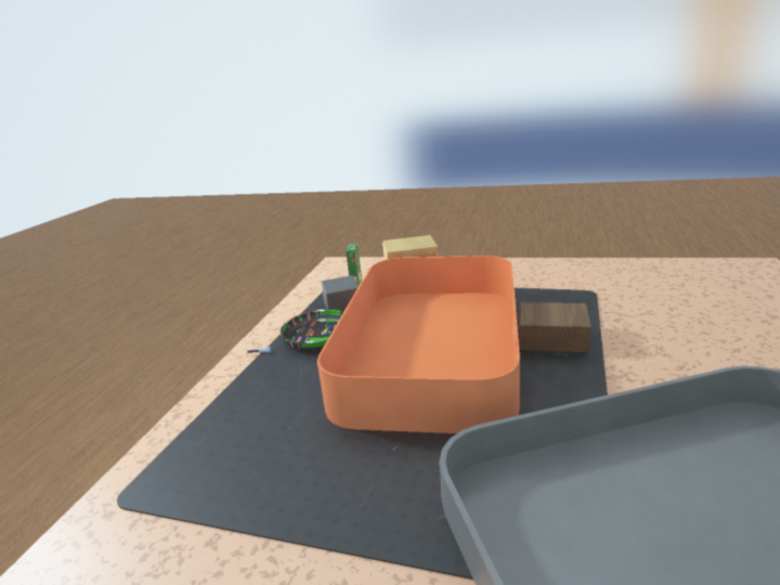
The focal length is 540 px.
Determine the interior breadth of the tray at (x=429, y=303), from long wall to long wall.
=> 0.175 meters.
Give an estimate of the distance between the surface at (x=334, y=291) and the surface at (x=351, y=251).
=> 0.073 meters.
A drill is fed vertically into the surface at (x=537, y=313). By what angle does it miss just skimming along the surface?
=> 90 deg.
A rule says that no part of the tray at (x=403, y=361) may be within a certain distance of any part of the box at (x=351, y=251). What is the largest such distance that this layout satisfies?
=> 0.040 meters.
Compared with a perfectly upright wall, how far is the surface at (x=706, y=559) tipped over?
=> 90 deg.
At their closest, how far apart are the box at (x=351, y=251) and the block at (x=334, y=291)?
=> 0.008 meters.
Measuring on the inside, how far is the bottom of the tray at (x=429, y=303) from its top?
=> 0.052 meters.
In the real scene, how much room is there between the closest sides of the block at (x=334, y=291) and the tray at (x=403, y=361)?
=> 0.013 meters.
